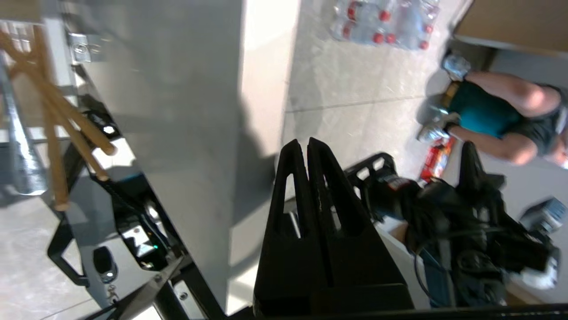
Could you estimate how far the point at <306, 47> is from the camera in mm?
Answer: 1096 millimetres
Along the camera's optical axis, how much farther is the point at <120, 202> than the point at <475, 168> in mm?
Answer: 197 millimetres
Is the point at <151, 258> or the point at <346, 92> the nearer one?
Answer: the point at <151, 258>
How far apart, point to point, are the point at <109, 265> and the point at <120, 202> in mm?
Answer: 198 millimetres
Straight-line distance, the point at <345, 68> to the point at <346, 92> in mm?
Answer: 113 millimetres
